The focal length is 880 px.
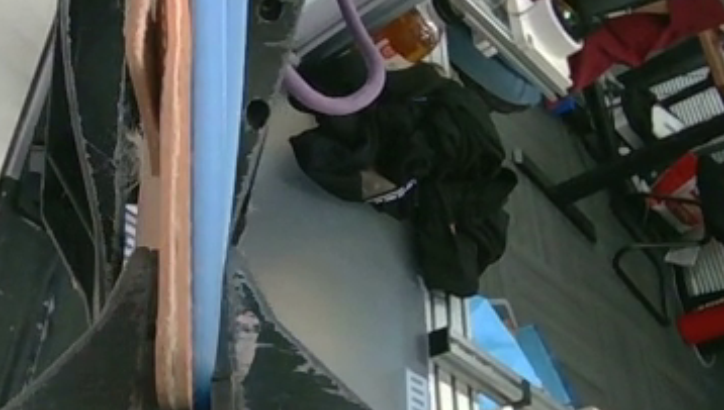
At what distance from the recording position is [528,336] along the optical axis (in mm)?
2838

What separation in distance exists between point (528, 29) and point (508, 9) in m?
0.052

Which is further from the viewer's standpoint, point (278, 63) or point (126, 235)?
point (278, 63)

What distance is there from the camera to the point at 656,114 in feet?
15.628

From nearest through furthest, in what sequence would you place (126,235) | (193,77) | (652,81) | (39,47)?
(193,77) → (126,235) → (39,47) → (652,81)

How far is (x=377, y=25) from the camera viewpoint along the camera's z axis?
97.7 centimetres

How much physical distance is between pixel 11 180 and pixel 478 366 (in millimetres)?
572

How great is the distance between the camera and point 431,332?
97.5 centimetres

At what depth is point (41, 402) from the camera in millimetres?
79

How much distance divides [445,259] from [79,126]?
2.604 ft

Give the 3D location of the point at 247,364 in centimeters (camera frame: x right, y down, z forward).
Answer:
(-1.2, 1.7, 9.2)

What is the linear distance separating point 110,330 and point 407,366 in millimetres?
839

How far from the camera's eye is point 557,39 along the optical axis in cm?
162.8

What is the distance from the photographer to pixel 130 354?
92 mm

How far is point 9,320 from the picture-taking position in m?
0.564

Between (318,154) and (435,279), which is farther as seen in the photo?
(435,279)

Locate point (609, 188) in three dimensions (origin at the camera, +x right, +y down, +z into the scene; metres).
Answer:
(1.185, -0.089, 4.576)

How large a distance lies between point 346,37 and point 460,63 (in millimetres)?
617

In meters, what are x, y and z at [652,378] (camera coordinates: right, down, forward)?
(1.180, 0.716, 3.974)

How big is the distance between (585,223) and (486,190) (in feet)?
10.533

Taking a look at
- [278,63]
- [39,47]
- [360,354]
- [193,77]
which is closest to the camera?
[193,77]

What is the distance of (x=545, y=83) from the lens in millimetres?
1643
